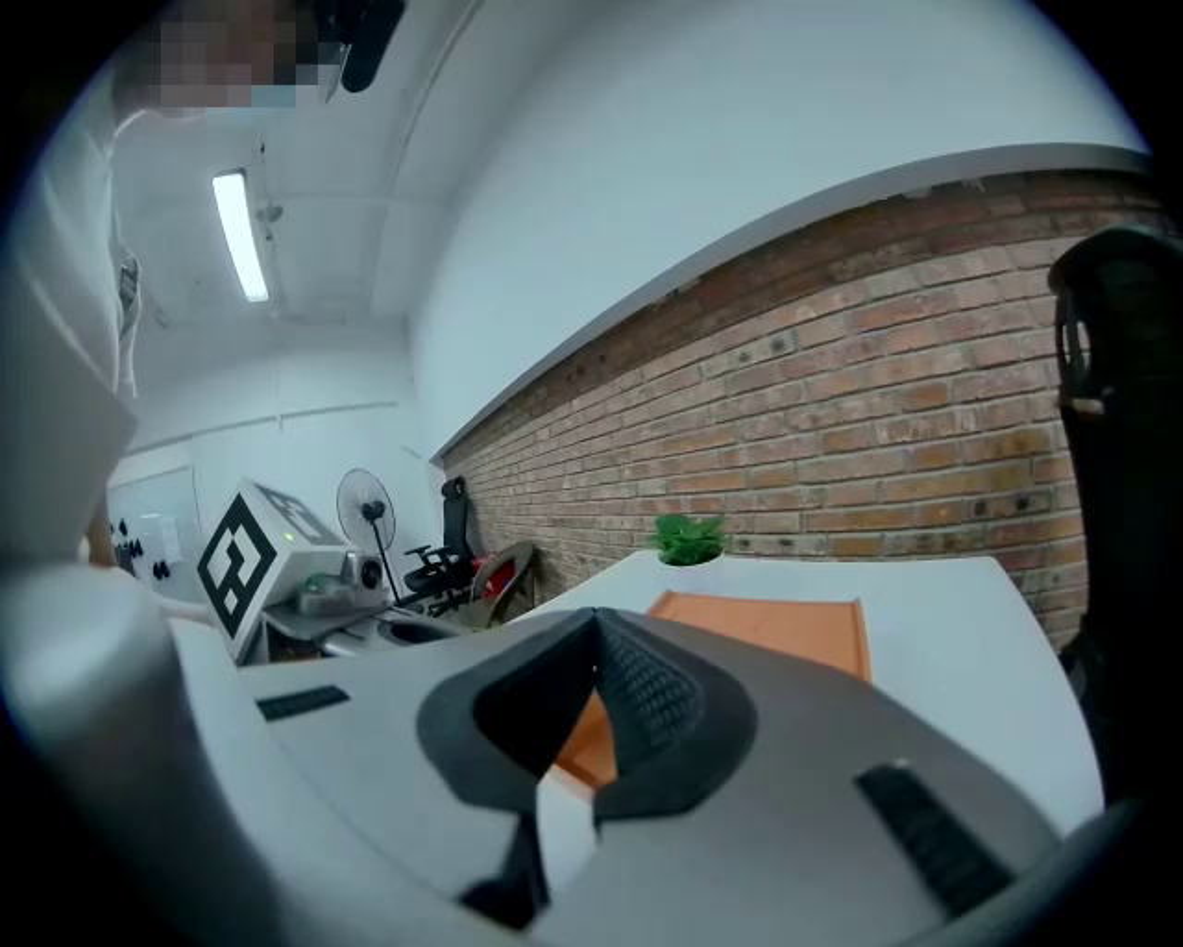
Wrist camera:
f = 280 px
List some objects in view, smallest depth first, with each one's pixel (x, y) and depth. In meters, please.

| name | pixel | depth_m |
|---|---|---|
| orange placemat | [834, 635] | 0.198 |
| green potted plant | [681, 541] | 0.416 |
| black office chair | [444, 572] | 2.062 |
| standing fan | [366, 515] | 2.186 |

